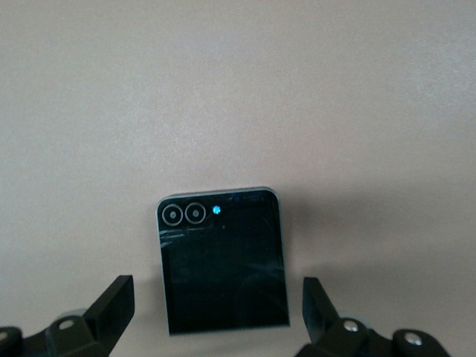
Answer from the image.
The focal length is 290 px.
Query: find the forward offset of the phone near (220, 239) from the fingertips along the gripper's axis
[mm]
Result: 7 mm
Query: Operator question: how far should I jog the arm left/right and up/down to center on the phone near (220, 239), in mm?
Result: Left 0 mm, up 24 mm
